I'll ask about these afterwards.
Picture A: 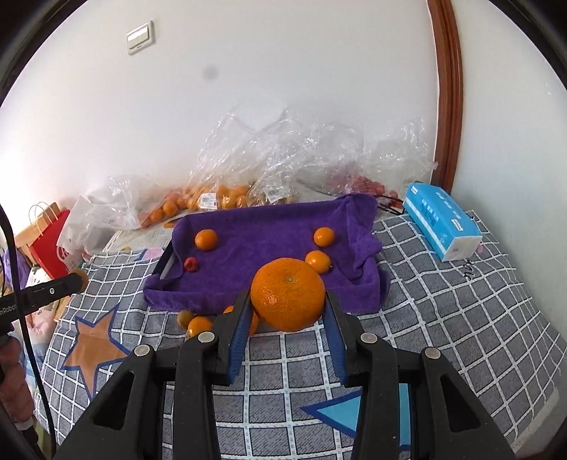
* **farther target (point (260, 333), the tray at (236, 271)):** The tray at (236, 271)
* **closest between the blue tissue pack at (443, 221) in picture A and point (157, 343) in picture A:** Point (157, 343) in picture A
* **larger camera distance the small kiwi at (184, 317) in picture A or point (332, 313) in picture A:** The small kiwi at (184, 317) in picture A
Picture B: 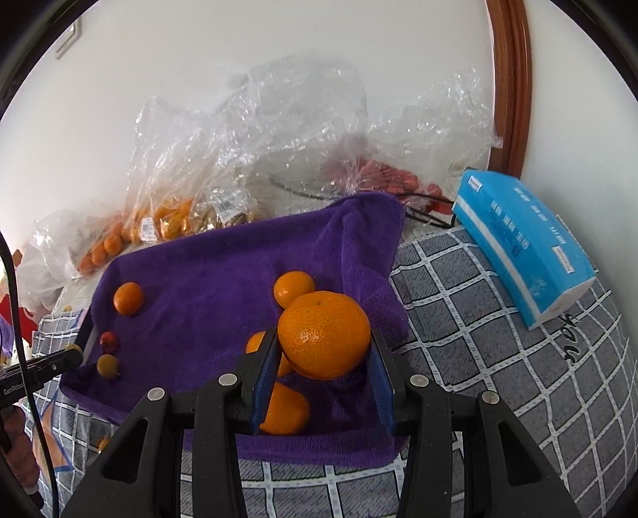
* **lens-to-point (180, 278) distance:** 25.2 cm
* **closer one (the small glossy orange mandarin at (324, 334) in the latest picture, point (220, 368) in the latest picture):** The small glossy orange mandarin at (324, 334) in the latest picture
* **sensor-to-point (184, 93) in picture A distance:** 40.4 cm
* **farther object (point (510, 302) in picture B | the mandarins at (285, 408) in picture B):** Point (510, 302) in picture B
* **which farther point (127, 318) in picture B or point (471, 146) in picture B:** Point (471, 146) in picture B
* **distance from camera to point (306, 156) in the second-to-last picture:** 39.6 cm
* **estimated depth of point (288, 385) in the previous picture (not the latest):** 19.2 cm
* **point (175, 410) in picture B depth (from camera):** 6.1 cm
